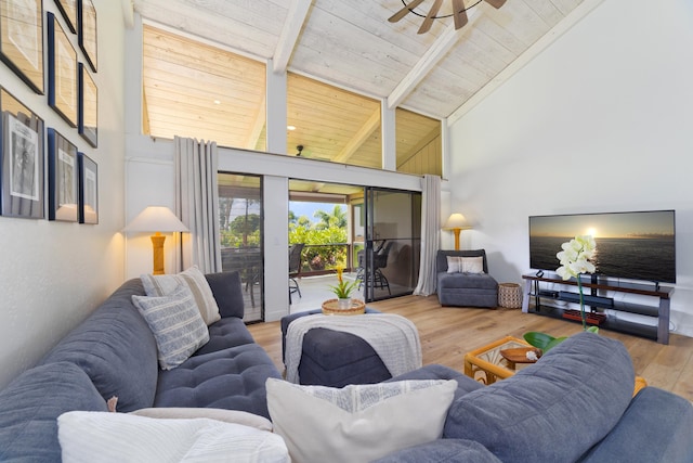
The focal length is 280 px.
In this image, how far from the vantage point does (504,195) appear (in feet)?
14.9

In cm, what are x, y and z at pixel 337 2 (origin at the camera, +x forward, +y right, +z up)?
(299, -10, 248)

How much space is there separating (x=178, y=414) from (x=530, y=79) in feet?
18.0

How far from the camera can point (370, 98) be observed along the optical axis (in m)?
4.53

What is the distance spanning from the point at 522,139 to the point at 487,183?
2.73 feet

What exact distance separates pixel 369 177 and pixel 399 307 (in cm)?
206

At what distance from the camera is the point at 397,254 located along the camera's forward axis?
4.83m

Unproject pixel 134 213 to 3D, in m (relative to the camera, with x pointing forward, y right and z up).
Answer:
(2.89, -2.22, 0.19)

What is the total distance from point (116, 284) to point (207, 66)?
8.64 feet

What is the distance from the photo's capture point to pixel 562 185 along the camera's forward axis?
3.86 meters

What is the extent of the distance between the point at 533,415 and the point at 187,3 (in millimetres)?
4004

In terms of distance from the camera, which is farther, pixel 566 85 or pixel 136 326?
pixel 566 85

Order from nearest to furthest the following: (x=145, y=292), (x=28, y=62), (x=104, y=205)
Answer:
(x=28, y=62)
(x=145, y=292)
(x=104, y=205)

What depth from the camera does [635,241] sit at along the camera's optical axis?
9.89 feet

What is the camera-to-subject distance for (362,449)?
21.4 inches

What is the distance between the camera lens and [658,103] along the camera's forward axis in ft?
10.2

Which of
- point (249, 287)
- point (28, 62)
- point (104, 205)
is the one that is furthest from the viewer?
point (249, 287)

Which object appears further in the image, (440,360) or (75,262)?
(440,360)

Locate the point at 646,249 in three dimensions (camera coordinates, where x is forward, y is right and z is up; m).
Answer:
(2.93, 3.20, -0.20)

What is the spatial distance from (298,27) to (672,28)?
13.5ft

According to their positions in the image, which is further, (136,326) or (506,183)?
(506,183)

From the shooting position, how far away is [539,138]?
409 cm

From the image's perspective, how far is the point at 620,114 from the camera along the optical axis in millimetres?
3354
